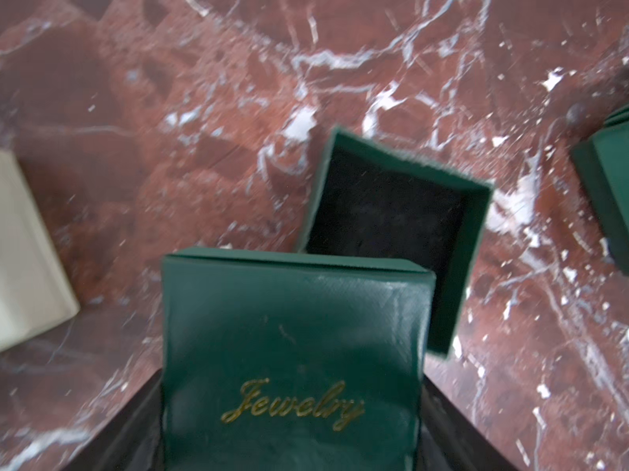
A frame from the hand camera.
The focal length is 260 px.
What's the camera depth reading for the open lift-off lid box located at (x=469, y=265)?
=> around 130 millimetres
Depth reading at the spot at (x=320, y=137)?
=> around 152 millimetres
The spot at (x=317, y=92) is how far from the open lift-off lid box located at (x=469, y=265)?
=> around 116 millimetres
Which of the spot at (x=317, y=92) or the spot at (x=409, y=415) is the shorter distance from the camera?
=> the spot at (x=409, y=415)
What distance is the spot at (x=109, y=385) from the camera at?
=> around 133 millimetres
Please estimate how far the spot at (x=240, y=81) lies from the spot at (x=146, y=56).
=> around 53 millimetres
